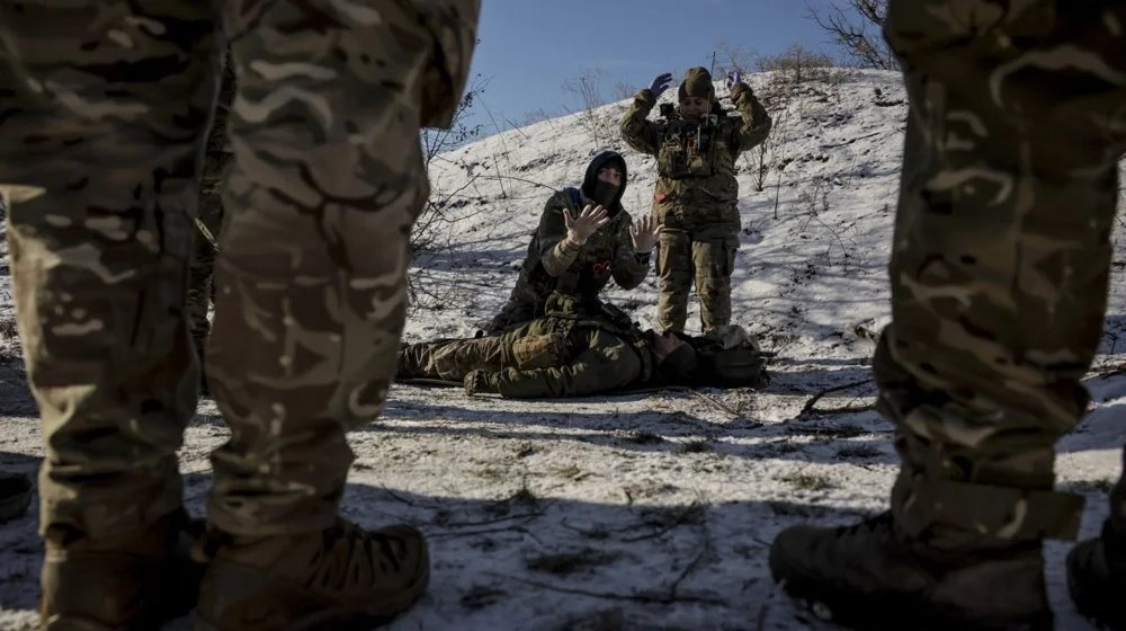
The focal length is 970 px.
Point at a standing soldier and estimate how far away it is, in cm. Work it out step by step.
Position in the image: (209, 222)
Edges: (200, 391), (228, 58)
Apparent span = √((228 - 200)² + (391 - 58)²) = 334 px
True span ≈ 142.0 cm
Depth = focal length × true span / apparent span = 970 × 142.0 / 334 = 412.4 cm
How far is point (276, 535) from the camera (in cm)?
209.7
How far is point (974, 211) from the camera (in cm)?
207.4
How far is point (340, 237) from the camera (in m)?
2.049
